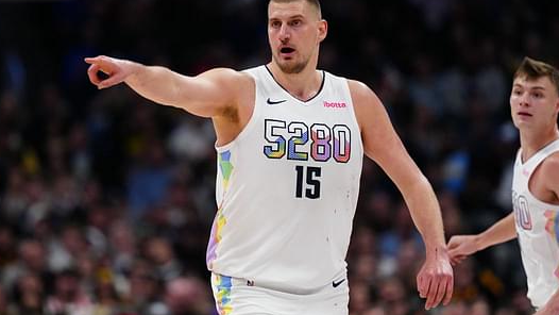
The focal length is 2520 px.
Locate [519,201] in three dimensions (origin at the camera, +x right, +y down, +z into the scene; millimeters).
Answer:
(1457, 268, 15342)

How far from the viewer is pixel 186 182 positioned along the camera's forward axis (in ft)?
101

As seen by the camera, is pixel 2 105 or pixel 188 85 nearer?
pixel 188 85

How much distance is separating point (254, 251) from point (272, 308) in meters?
0.39

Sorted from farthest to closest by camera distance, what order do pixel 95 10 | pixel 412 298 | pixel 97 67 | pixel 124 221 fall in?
pixel 95 10 → pixel 124 221 → pixel 412 298 → pixel 97 67

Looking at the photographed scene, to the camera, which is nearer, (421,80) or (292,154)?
(292,154)

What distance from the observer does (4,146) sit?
32094 millimetres

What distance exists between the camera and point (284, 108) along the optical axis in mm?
14079

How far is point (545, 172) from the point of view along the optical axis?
1499 centimetres

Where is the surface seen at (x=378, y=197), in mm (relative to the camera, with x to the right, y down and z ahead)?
(1146, 460, 29089)

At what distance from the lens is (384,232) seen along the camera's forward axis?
93.9 ft

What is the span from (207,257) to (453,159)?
52.5 ft

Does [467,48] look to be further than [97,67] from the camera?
Yes

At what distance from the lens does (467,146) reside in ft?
100

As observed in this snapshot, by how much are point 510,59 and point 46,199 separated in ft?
20.5

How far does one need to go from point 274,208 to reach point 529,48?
61.6 feet

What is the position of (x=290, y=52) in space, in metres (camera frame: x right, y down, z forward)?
(0.06, -0.59, 14.17)

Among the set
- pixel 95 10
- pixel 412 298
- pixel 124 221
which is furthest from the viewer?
pixel 95 10

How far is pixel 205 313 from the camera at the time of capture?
2499 cm

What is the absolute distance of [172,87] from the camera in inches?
511

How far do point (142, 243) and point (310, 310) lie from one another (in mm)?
14445

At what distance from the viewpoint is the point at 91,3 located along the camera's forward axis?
1441 inches

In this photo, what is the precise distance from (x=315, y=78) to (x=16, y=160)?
57.5 ft
